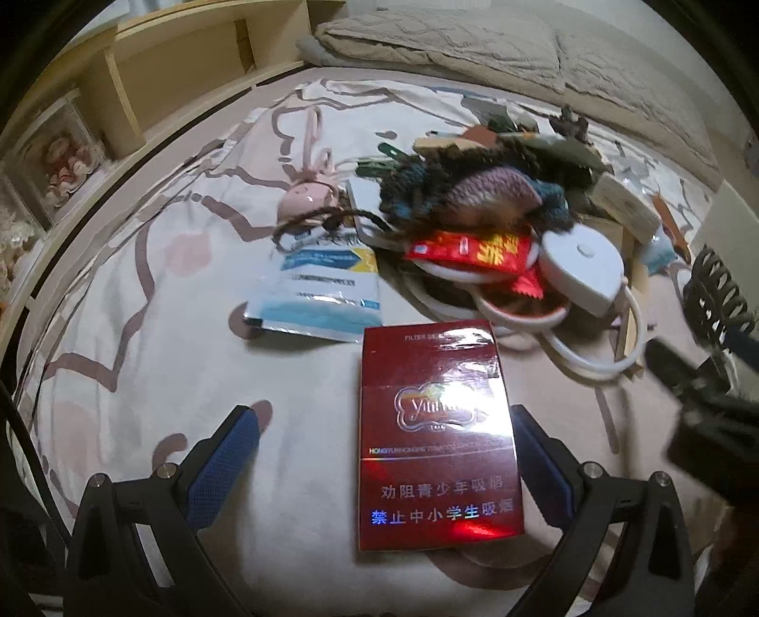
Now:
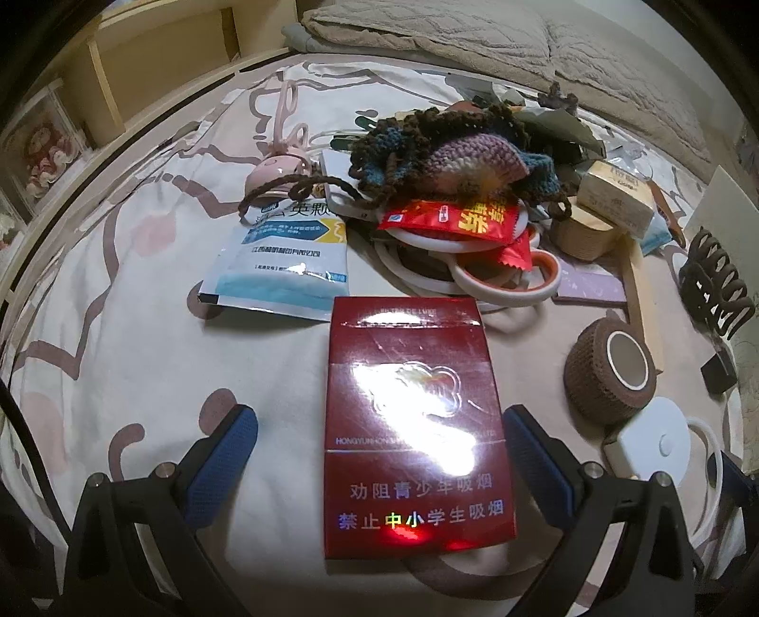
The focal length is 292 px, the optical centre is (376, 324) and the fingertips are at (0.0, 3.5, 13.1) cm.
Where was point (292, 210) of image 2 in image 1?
[326, 240]
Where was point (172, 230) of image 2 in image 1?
[207, 251]
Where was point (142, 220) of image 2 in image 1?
[174, 239]
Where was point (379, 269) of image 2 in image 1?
[407, 297]
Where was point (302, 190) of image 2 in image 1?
[334, 220]
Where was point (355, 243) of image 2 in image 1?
[384, 272]
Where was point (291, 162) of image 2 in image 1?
[321, 190]
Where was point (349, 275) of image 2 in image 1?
[381, 303]
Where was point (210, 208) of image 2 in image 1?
[243, 231]
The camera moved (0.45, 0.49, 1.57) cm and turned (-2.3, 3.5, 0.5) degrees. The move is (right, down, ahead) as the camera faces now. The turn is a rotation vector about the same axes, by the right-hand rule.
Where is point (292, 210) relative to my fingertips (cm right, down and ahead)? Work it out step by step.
Same point in image 1: (326, 240)
Lens distortion: too large to triangulate
Depth by eye ≈ 14.0 cm
Right of the camera ≈ -4.3 cm
Down from the camera ≈ -6.0 cm
Offset = (right, down, depth) - fingertips = (-4.3, -6.0, 14.0) - (0.0, 3.5, 13.1) = (-4.3, -9.5, 0.9) cm
Between the fingers? no
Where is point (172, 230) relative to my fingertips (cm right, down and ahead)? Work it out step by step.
Same point in image 1: (207, 251)
Lens distortion: too large to triangulate
Depth by eye ≈ 14.7 cm
Right of the camera ≈ -13.1 cm
Down from the camera ≈ -6.1 cm
Offset = (right, down, depth) - fingertips = (-13.1, -6.1, 14.7) - (0.0, 3.5, 13.1) = (-13.1, -9.6, 1.6) cm
Between the fingers? no
